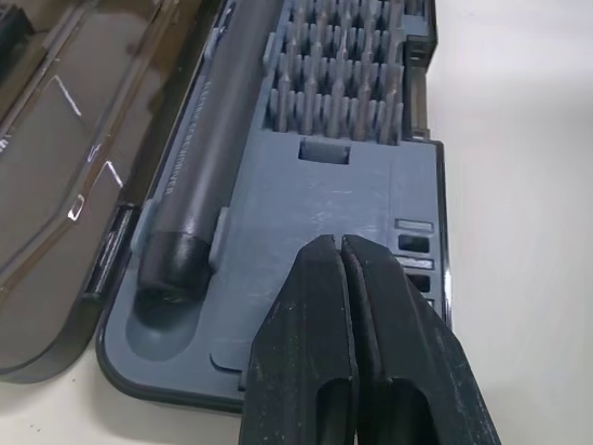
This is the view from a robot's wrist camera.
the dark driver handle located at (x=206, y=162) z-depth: 110 millimeters
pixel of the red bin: not found
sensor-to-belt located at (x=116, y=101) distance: not found
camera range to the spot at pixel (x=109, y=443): 97 millimeters
